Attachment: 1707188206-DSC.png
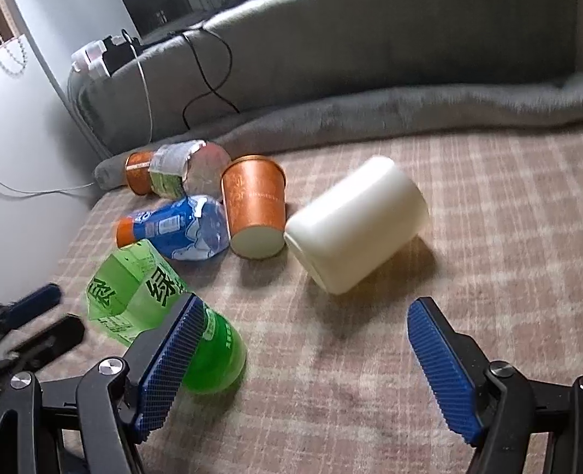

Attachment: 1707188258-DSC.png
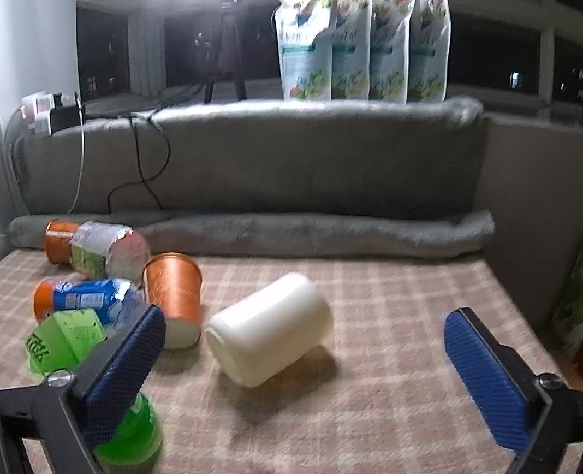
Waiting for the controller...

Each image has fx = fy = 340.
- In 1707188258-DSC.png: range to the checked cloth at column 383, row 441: 216 mm
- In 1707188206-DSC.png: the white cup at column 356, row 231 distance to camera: 225 mm
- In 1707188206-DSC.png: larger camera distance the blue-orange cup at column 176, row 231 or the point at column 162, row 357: the blue-orange cup at column 176, row 231
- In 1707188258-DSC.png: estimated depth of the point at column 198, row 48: 1087 mm
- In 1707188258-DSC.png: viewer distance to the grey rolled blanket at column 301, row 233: 451 mm
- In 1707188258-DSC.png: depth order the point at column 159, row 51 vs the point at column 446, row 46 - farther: the point at column 159, row 51
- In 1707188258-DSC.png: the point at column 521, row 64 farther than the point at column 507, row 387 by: 911 mm
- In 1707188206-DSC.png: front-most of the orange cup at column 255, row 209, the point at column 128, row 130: the orange cup at column 255, row 209
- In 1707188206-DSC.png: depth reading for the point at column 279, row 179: 333 mm
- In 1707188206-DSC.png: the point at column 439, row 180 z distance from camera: 307 mm
